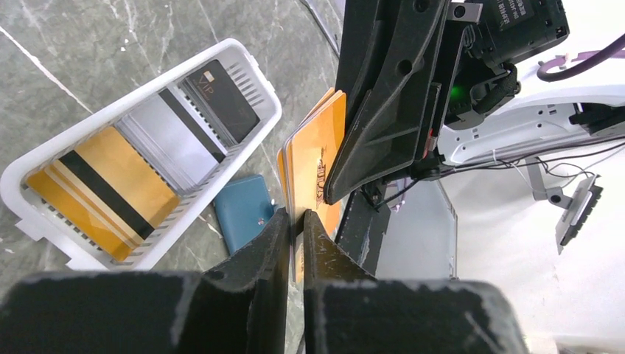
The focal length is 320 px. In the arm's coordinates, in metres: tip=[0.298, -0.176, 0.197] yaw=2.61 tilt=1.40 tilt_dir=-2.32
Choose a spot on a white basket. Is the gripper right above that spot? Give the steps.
White basket: pixel (42, 223)
Going straight down, the gripper lands at: (153, 251)
Offset right in the picture: about -0.070 m
Offset up in the picture: about 0.006 m
Picture right, in the arm's axes = (cos(yaw), sin(yaw)) = (cos(2.61), sin(2.61)) = (-0.862, 0.507)
Picture up, in the arm's axes = (-sin(yaw), cos(yaw)) = (-0.507, -0.862)
Move = offset right * picture right + offset up * picture up = -0.070 * (-0.862, 0.507) + 0.006 * (-0.507, -0.862) = (0.057, -0.041) m
Goal = tip + move = (0.298, -0.176) + (0.057, -0.041) = (0.355, -0.217) m
Distance to move = sqrt(0.057^2 + (-0.041)^2) = 0.070 m
Lined up (within 0.02 m)? 0.070 >= 0.02, so no
